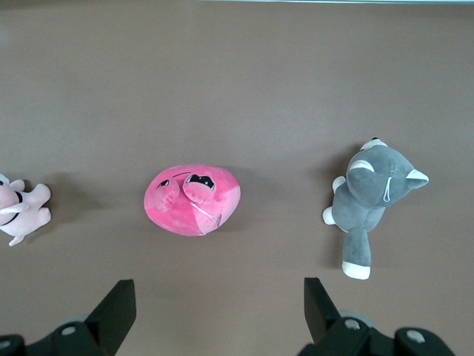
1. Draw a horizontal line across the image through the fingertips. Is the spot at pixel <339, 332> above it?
No.
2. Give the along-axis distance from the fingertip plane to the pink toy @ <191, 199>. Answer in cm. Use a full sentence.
Ignoring sideways offset, the pink toy @ <191, 199> is ahead of the fingertips along the approach axis by 31.6 centimeters.
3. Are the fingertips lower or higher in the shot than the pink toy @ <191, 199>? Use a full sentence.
The fingertips are lower in the shot.
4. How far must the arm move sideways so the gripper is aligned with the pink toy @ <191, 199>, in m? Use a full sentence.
Measured sideways from the fingers, the position of the pink toy @ <191, 199> is 0.065 meters to the left.
